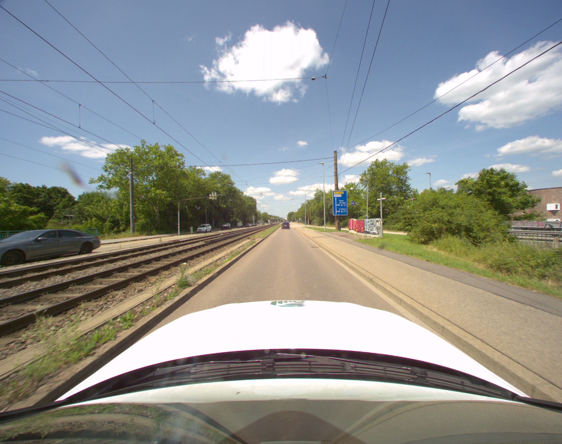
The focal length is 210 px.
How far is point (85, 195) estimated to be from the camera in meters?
62.4

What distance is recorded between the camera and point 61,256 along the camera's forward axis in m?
9.61

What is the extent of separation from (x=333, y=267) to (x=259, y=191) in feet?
79.6

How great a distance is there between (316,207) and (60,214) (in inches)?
2813

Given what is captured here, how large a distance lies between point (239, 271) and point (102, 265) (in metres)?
6.05

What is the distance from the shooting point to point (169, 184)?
35.3 meters

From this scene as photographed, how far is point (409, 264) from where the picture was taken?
6094mm

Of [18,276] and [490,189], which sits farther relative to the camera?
[490,189]

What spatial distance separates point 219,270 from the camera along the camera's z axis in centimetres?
626

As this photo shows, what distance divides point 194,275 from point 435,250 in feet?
30.4

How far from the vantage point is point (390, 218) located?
39408mm

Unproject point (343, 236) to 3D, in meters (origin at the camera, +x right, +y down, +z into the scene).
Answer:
(4.71, 1.26, 16.79)

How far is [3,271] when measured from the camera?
22.9 feet

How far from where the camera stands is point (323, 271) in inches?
244

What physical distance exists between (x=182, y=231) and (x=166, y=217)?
4.83 metres

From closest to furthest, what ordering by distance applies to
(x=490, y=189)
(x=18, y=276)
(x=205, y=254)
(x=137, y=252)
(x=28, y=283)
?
1. (x=28, y=283)
2. (x=18, y=276)
3. (x=205, y=254)
4. (x=137, y=252)
5. (x=490, y=189)

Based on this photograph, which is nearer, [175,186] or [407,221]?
[407,221]

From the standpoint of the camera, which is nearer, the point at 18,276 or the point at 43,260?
the point at 18,276

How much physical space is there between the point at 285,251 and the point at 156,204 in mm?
30724

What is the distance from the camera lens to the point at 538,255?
4387mm

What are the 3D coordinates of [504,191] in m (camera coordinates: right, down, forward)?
(23.16, -3.02, 22.19)

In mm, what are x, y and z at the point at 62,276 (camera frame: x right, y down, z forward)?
(-6817, 1699, 6433)

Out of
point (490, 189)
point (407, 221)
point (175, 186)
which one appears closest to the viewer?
point (407, 221)
